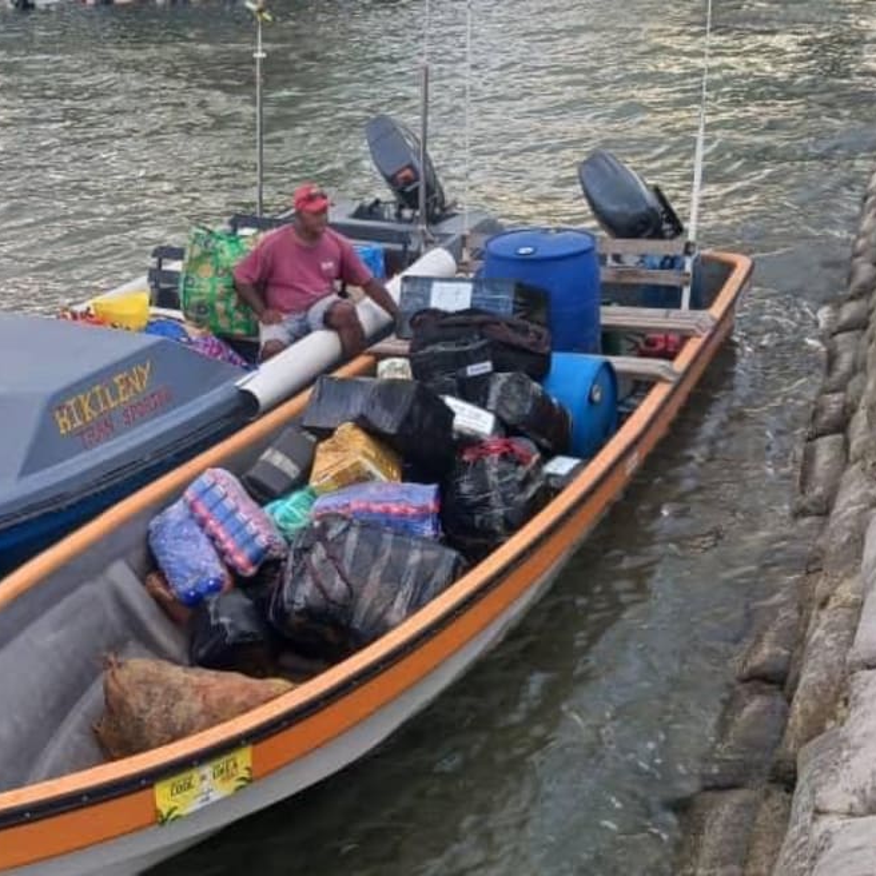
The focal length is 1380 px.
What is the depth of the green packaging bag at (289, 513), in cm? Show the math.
Edges: (274, 524), (315, 493)
Real span ≈ 25.0 cm
Apparent span = √((315 - 274)² + (524 - 493)²) = 51 px
Depth = focal length × real span / apparent span = 1380 × 25.0 / 51 = 676.5 cm
